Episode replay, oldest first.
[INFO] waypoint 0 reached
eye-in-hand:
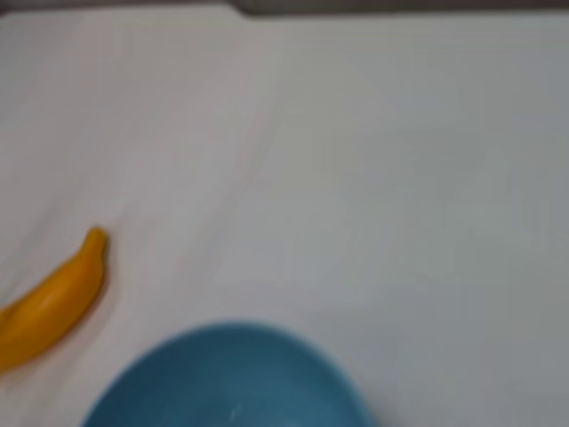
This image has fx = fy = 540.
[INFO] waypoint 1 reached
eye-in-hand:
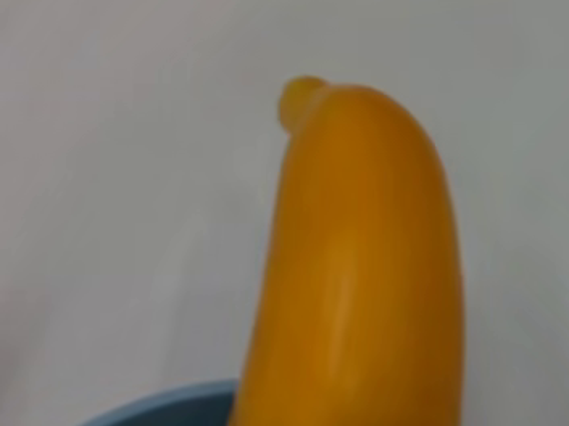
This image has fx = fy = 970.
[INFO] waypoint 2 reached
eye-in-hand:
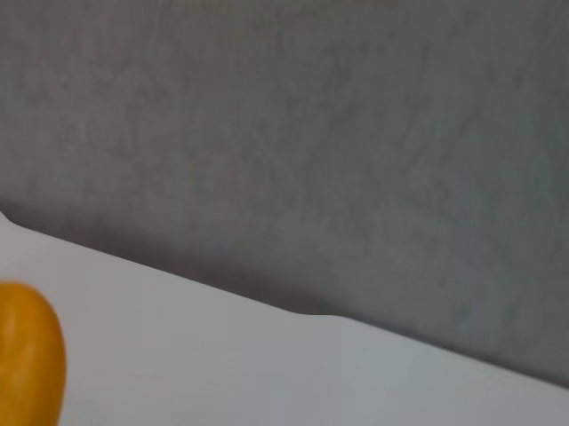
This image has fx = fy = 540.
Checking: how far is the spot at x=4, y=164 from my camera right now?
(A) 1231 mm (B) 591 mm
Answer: (B)
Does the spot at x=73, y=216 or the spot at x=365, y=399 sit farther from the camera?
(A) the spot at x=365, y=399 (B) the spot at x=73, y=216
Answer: (B)
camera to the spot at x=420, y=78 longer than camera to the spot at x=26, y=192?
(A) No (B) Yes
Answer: (A)
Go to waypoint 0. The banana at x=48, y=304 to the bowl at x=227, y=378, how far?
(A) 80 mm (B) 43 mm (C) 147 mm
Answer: (C)
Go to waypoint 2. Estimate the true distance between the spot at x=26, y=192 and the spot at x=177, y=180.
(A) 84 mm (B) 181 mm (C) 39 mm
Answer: (B)
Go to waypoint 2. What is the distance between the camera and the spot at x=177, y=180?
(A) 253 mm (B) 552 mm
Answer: (B)
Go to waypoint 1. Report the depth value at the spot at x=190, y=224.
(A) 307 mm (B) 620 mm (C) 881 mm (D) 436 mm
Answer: (A)
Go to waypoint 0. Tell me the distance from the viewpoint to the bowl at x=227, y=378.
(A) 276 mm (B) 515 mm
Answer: (A)
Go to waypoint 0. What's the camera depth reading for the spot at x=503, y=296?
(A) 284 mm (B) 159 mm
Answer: (A)
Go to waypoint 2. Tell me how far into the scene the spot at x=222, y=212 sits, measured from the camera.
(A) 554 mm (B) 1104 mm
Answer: (A)
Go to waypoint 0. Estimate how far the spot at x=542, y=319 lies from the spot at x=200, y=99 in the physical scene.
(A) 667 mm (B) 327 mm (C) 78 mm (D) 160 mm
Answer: (B)
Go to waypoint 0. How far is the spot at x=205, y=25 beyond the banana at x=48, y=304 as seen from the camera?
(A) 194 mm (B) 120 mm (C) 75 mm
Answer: (A)
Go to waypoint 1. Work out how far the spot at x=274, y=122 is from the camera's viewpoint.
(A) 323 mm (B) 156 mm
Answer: (A)
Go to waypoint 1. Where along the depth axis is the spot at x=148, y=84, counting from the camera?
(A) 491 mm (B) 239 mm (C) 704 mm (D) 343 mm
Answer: (D)
